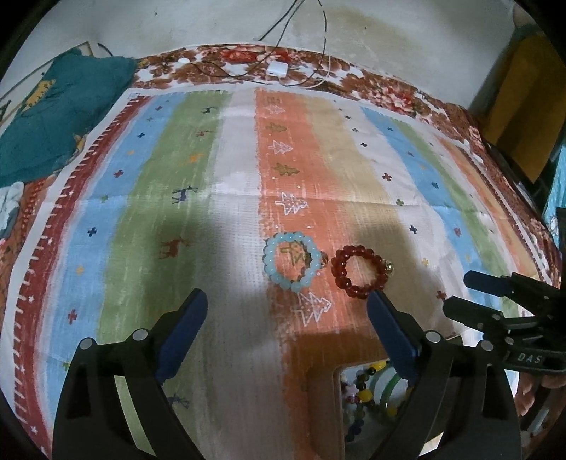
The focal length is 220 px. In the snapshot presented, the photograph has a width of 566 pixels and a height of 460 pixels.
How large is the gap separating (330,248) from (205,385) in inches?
8.01

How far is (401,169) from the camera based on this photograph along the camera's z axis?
401 mm

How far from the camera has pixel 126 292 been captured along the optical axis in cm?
17.6

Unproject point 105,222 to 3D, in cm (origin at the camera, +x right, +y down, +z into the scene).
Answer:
(-23.8, -1.4, 21.3)

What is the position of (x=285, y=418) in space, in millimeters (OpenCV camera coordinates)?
(-1, 164, 142)

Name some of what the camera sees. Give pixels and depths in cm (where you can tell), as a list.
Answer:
- floral bedspread (389, 95): 68.0 cm
- red bead bracelet (360, 271)
- striped cloth (176, 212): 24.4 cm
- light blue bead bracelet (292, 261)
- teal cushion (53, 117)

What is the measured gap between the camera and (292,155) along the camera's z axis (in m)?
0.351

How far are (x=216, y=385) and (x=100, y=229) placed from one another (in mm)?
234

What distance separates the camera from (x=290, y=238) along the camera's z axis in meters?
0.255

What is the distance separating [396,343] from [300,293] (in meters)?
0.148

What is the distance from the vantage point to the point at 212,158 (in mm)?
310

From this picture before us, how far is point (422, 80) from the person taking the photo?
739mm

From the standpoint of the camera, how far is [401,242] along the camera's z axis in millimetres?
287

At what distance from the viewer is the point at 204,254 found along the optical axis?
22.1cm

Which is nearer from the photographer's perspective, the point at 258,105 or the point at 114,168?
the point at 114,168

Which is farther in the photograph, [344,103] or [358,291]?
[344,103]

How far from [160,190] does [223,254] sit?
0.137 meters

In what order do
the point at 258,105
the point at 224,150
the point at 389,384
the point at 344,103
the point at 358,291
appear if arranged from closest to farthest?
the point at 389,384, the point at 358,291, the point at 224,150, the point at 258,105, the point at 344,103
